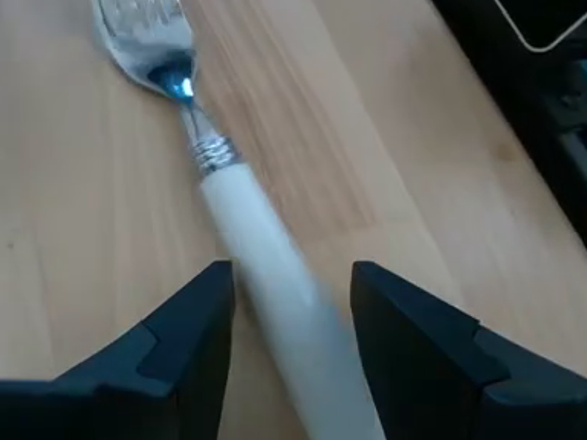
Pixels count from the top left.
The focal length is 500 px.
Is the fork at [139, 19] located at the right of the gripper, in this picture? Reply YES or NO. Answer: NO
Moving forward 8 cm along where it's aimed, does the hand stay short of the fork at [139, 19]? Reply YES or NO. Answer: NO
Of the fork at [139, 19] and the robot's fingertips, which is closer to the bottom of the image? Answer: the robot's fingertips
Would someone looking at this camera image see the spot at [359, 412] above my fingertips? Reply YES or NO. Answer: NO
